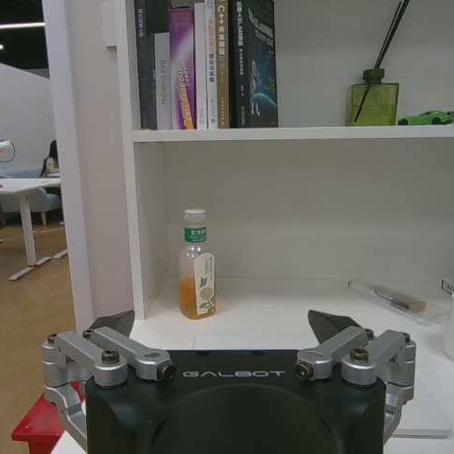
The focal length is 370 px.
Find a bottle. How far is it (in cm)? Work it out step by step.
Location: (196, 259)
Endpoints: (195, 209), (197, 319)
Apparent size = sqrt((197 - 195)^2 + (319 - 209)^2) = 110 px
Real size: about 20.6 cm
Distance from the camera = focal length * real size / apparent size = 370 * 20.6 / 110 = 69.3 cm
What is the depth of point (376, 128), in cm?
57.5
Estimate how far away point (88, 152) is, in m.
0.889
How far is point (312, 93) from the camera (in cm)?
79.5
